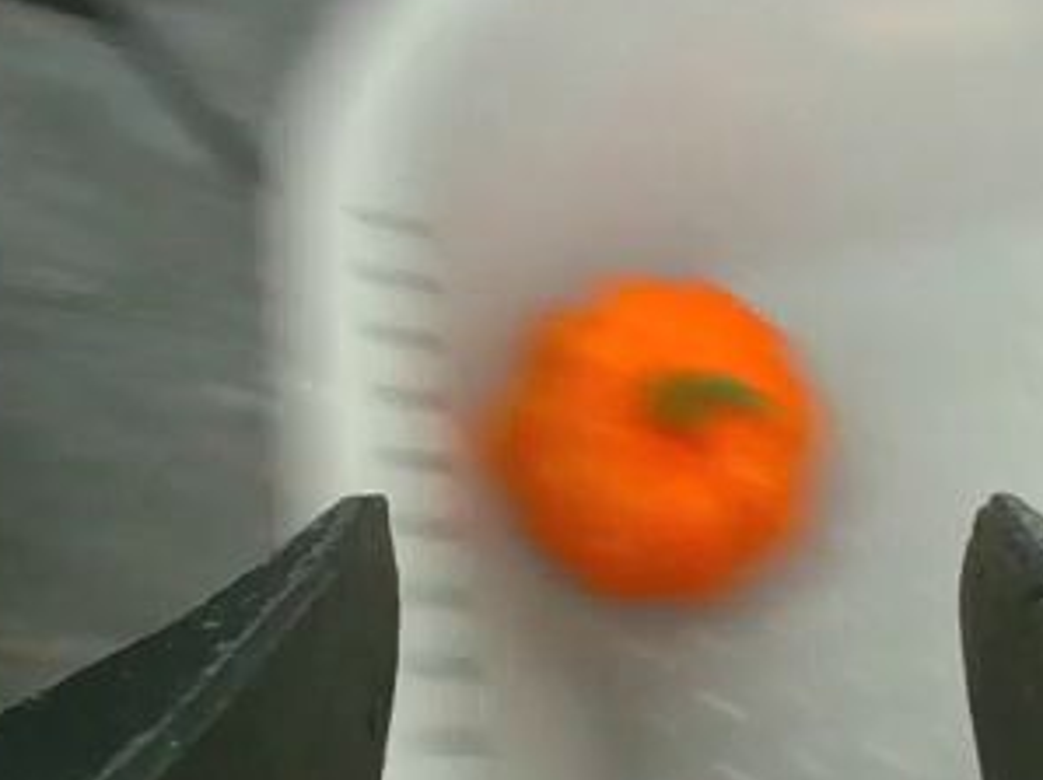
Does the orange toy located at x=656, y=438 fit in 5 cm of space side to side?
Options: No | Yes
No

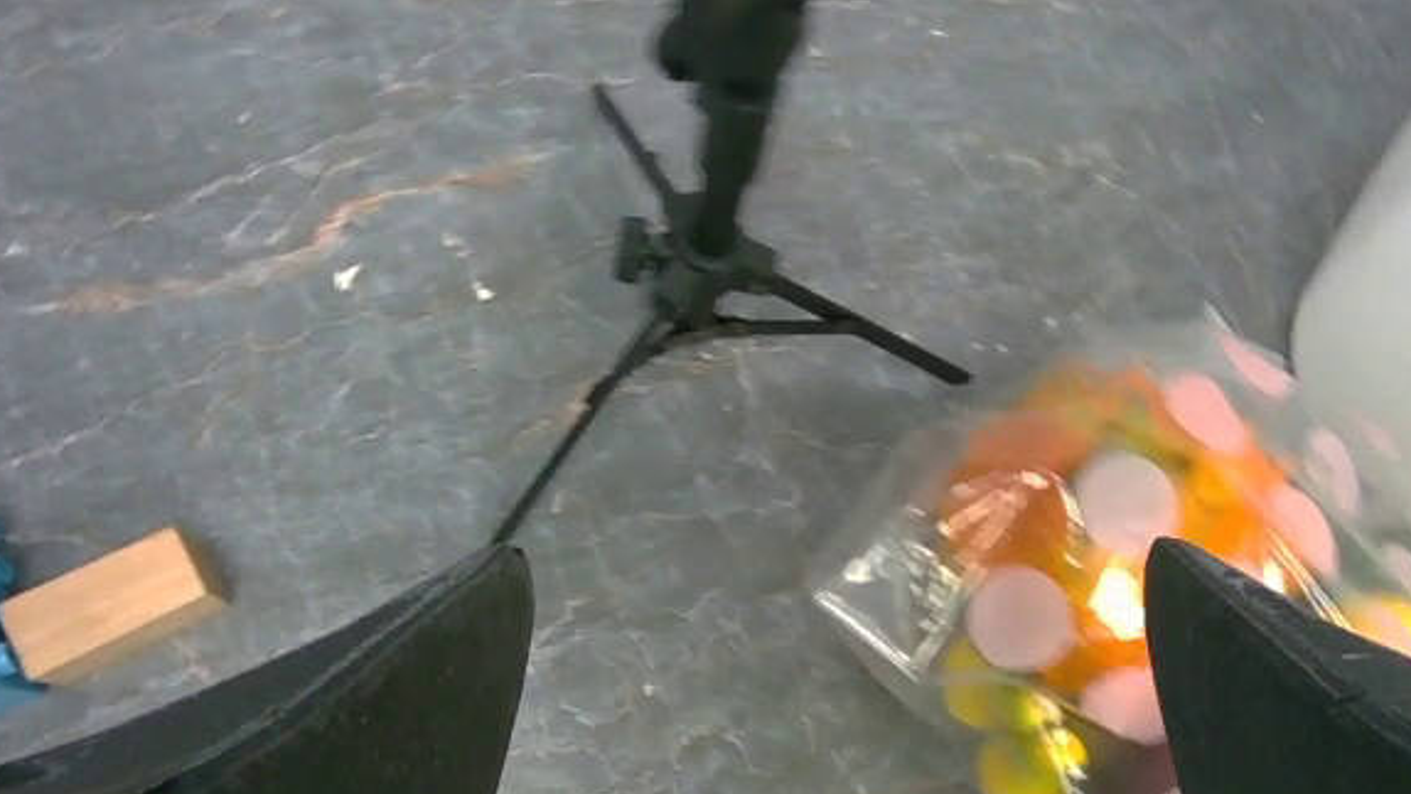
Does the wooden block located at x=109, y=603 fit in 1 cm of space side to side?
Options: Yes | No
No

